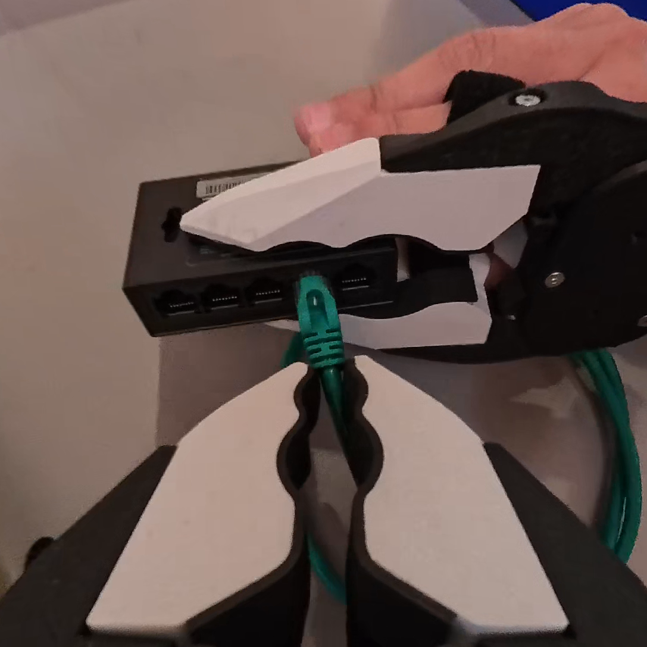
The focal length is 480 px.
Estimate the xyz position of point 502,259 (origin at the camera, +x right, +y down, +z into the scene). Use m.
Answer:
(0.063, -0.020, 0.174)

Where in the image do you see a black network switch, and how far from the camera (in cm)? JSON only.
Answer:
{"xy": [256, 290], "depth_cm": 15.8}

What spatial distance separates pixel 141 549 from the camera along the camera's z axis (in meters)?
0.07

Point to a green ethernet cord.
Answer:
[333,403]

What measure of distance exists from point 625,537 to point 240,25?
34.1 centimetres

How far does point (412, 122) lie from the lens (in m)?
0.15

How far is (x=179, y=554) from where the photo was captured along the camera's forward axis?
68mm

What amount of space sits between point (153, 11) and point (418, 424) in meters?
0.32

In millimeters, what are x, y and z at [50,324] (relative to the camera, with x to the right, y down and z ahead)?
(-119, 3, 215)

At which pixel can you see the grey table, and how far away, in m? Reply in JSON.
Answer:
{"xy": [8, 137], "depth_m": 0.259}

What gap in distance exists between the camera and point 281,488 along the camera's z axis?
0.08m

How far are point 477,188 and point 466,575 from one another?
0.10 meters

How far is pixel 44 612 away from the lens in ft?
0.19

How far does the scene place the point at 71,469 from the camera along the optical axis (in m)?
0.19

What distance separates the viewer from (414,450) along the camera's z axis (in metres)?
0.09

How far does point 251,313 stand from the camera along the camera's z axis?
0.16m
